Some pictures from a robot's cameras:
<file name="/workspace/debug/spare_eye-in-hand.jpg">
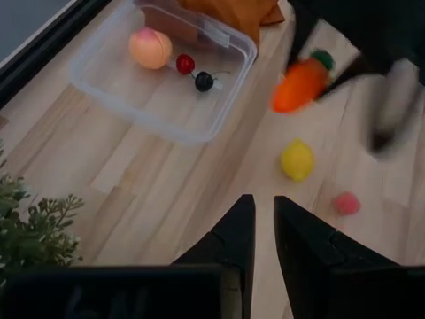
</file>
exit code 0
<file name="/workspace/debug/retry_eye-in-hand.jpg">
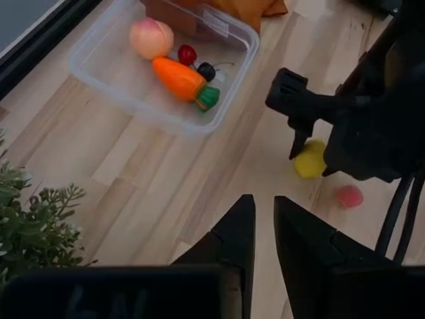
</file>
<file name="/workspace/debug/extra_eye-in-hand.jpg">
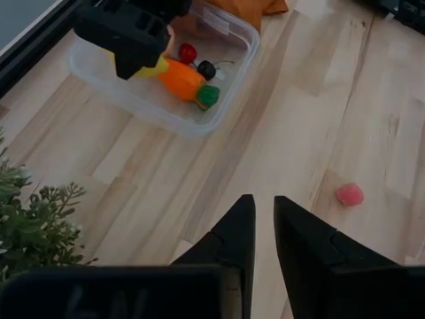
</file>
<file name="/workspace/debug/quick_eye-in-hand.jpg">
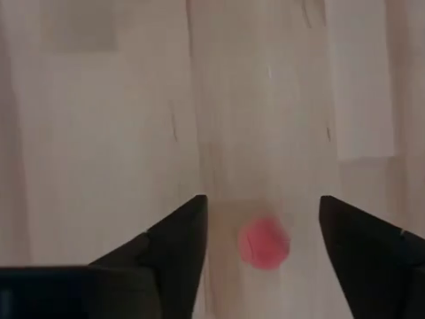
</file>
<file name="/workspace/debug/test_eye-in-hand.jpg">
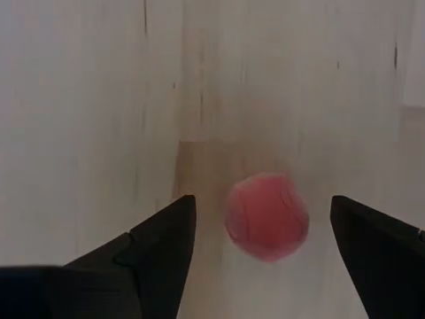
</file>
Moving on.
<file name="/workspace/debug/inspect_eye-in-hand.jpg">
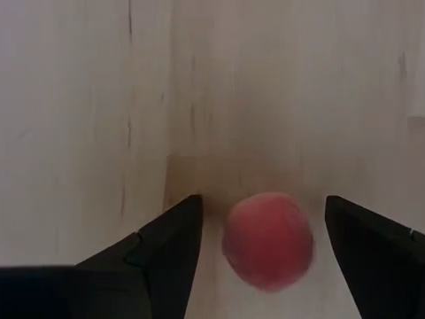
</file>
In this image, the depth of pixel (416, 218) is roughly 4 in.
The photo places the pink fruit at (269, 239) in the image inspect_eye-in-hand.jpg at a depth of 3 in.
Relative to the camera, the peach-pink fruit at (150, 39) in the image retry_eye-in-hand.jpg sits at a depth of 14 in.
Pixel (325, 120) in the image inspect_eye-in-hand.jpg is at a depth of 4 in.
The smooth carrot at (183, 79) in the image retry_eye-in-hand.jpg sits 14 in from the camera.
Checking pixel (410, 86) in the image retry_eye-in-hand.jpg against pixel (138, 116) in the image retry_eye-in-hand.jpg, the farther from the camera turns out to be pixel (138, 116) in the image retry_eye-in-hand.jpg.
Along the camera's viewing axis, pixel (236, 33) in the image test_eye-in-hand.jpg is 4 in out.
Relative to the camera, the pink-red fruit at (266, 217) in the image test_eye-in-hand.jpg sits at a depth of 4 in.
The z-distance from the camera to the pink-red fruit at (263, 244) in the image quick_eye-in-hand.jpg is 7 in.
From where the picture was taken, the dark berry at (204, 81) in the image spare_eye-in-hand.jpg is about 15 in away.
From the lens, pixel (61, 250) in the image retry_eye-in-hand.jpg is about 8 in away.
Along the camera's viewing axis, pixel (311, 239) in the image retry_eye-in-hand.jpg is 3 in out.
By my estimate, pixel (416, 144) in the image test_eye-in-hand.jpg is 4 in from the camera.
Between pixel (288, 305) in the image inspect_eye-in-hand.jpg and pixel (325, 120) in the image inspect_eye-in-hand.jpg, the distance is 3 in.
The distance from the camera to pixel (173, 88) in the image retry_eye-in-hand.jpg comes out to 14 in.
